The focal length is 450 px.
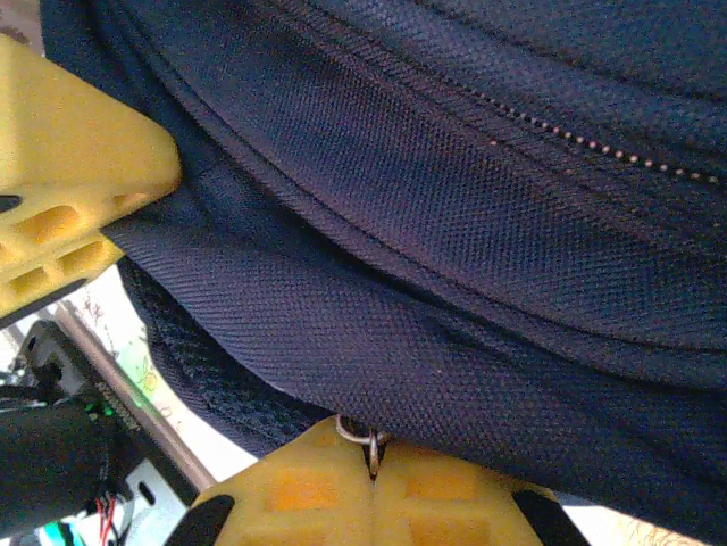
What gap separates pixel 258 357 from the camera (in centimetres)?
8.1

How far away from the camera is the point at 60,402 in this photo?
0.866 feet

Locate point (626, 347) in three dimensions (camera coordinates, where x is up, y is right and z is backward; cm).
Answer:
(-1.2, 4.2, -7.1)

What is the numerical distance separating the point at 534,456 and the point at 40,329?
339 mm

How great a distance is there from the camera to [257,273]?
0.084 meters

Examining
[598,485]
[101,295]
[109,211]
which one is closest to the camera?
[598,485]

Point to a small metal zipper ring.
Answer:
[368,440]

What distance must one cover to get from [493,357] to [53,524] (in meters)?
0.339

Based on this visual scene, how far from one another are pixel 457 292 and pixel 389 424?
0.082 feet

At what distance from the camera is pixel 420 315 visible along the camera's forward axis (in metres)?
0.077

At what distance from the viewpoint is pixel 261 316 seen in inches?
3.22

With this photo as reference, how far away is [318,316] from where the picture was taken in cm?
7.9

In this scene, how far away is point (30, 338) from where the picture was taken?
304mm

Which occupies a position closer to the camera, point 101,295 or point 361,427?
point 361,427

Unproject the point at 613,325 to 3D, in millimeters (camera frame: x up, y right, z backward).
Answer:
(-9, 40, -71)

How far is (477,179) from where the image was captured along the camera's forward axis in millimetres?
80

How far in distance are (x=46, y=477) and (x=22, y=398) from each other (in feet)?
0.347

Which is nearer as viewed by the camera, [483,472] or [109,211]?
[483,472]
